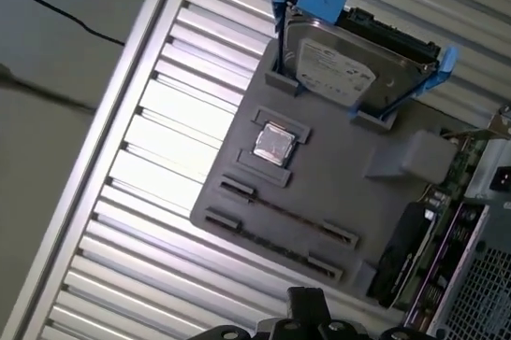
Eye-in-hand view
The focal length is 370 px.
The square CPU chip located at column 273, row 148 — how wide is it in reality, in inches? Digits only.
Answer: 1.4
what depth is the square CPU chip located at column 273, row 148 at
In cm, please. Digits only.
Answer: 35.9
